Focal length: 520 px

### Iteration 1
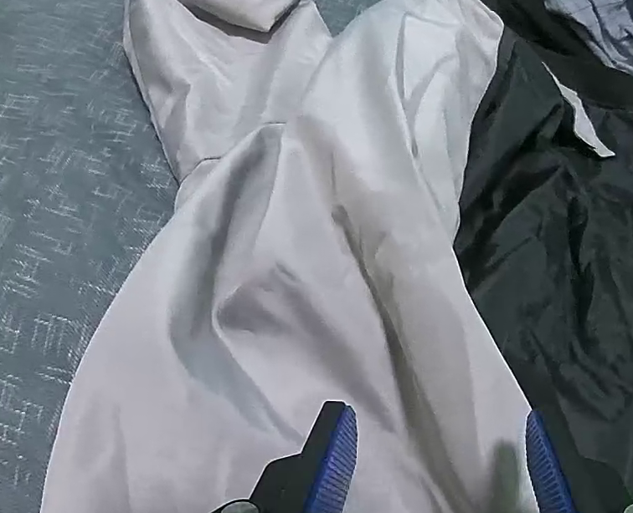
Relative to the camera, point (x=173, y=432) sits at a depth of 14.3 cm.
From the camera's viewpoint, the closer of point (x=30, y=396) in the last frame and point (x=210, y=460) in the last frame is point (x=210, y=460) in the last frame.

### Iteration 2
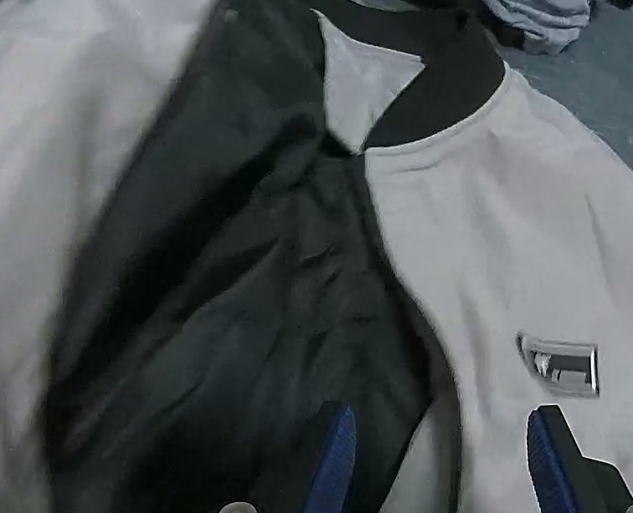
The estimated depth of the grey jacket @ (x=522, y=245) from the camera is 25.1 cm.

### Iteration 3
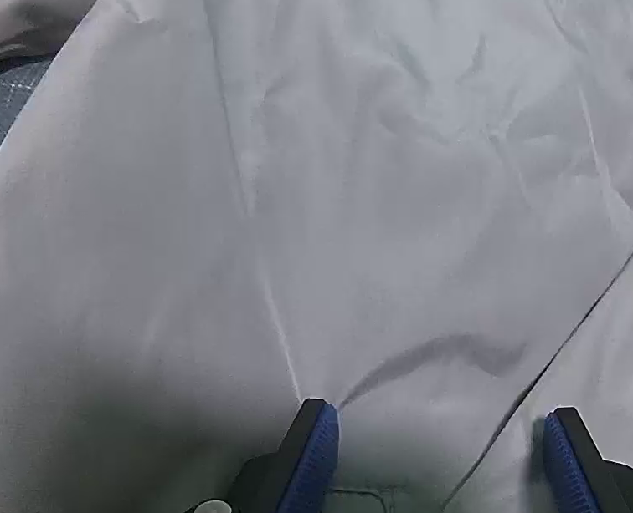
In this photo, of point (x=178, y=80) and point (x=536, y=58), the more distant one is point (x=536, y=58).
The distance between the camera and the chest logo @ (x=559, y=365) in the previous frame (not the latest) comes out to 21.9 cm.
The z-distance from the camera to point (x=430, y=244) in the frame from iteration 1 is 16.2 cm.
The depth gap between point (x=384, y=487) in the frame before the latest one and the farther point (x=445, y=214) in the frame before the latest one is 6.6 cm.
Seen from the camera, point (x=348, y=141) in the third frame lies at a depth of 13.3 cm.
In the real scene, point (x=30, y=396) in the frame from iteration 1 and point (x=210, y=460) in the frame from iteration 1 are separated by 8.6 cm, point to point.
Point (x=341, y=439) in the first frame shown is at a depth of 11.1 cm.
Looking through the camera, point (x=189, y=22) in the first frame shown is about 29.1 cm away.
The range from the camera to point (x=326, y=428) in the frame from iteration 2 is 10.4 cm.
